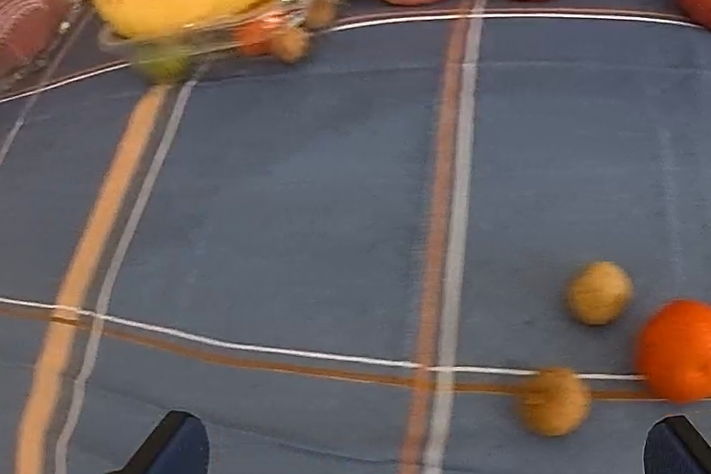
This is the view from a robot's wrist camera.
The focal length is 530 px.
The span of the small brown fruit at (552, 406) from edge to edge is 2.6 cm.
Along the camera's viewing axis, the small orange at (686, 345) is 16.9 cm out.
